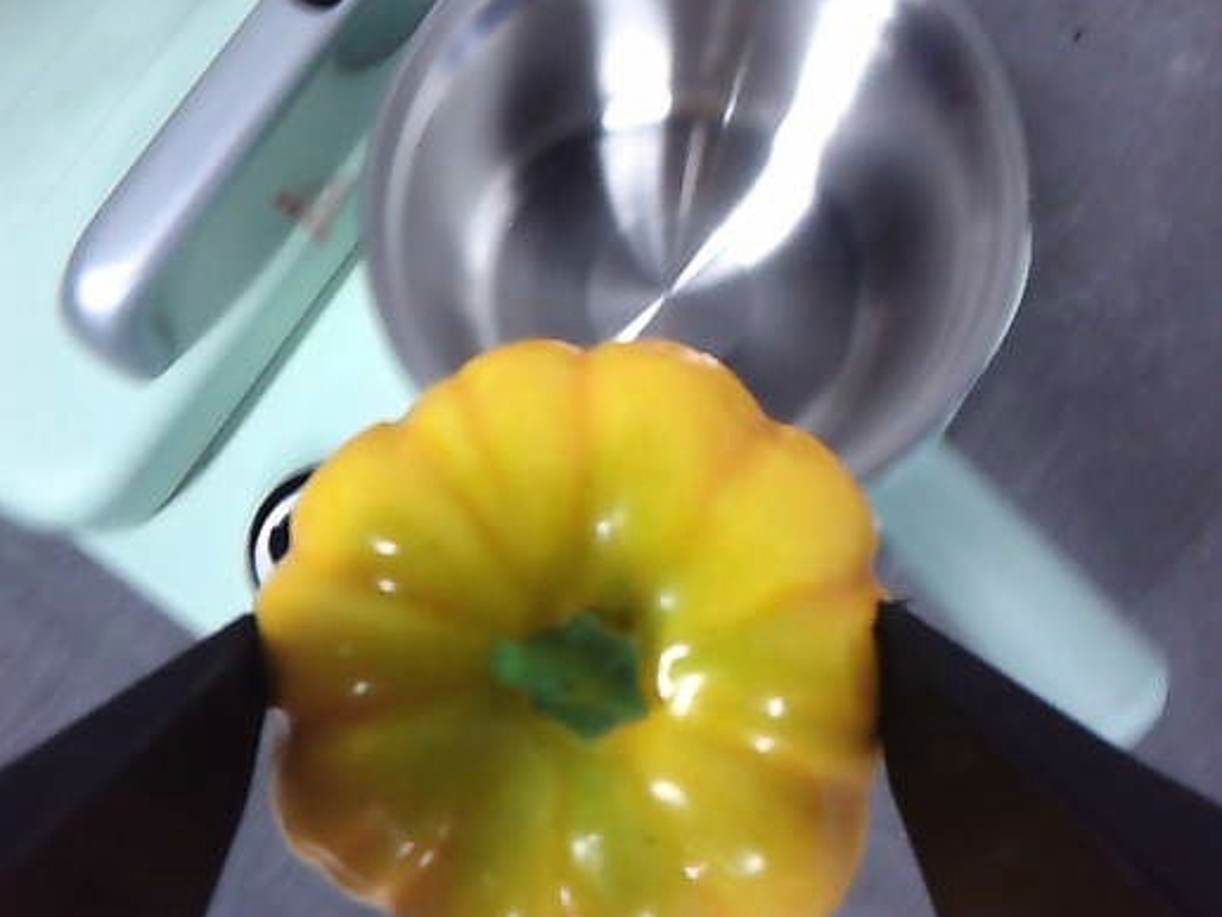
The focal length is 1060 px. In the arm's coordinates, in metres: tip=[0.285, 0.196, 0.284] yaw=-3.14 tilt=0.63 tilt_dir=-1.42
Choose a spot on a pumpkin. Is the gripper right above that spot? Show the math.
Pumpkin: at (571, 643)
Where the gripper would land: (574, 646)
Gap right in the image ≈ 0.002 m
Gap up in the image ≈ 0.000 m
Image right, in the arm's axes = (cos(yaw), sin(yaw)) = (cos(-3.14), sin(-3.14)) = (-1.000, -0.002)
Image up, in the arm's axes = (-sin(yaw), cos(yaw)) = (0.002, -1.000)
Move = gap right × image right + gap up × image up = 0.002 × (-1.000, -0.002) + 0.000 × (0.002, -1.000) = (-0.002, 0.000) m
Target = tip + move = (0.285, 0.196) + (-0.002, 0.000) = (0.283, 0.196) m
Length of the move = √((-0.002)² + 0.000²) = 0.002 m
Lined up (within 0.02 m)? 0.002 < 0.02, so yes
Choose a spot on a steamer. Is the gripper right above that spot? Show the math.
Steamer: at (702, 157)
Where the gripper would land: (574, 646)
Gap right in the image ≈ 0.022 m
Gap up in the image ≈ 0.148 m
Image right, in the arm's axes = (cos(yaw), sin(yaw)) = (cos(-3.14), sin(-3.14)) = (-1.000, -0.002)
Image up, in the arm's axes = (-sin(yaw), cos(yaw)) = (0.002, -1.000)
Move = gap right × image right + gap up × image up = 0.022 × (-1.000, -0.002) + 0.148 × (0.002, -1.000) = (-0.022, -0.148) m
Target = tip + move = (0.285, 0.196) + (-0.022, -0.148) = (0.263, 0.048) m
Length of the move = √((-0.022)² + (-0.148)²) = 0.150 m
Lined up (within 0.02 m)? 0.150 ≥ 0.02, so no
